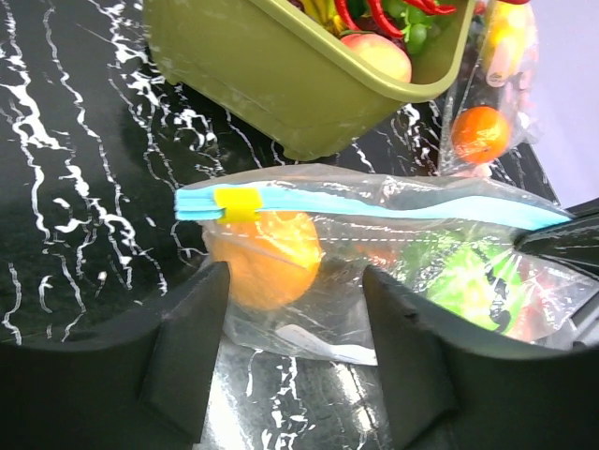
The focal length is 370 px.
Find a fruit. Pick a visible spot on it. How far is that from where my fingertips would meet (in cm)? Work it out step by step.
Where the fingertips would meet: at (296, 275), depth ≈ 14.9 cm
Fruit: at (481, 133), depth ≈ 47.8 cm
Forward = object depth - fingertip depth = 47.8 - 14.9 = 32.9 cm
Right of the fingertips ≈ 24.0 cm
Down from the fingertips ≈ -14.4 cm
Distance = sqrt(forward^2 + right^2 + down^2) = sqrt(32.9^2 + 24.0^2 + (-14.4)^2) = 43.2 cm
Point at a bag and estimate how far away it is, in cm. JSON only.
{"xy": [440, 247], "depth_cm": 19.7}
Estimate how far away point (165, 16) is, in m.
0.29
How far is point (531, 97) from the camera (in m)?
0.52
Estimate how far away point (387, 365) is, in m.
0.12
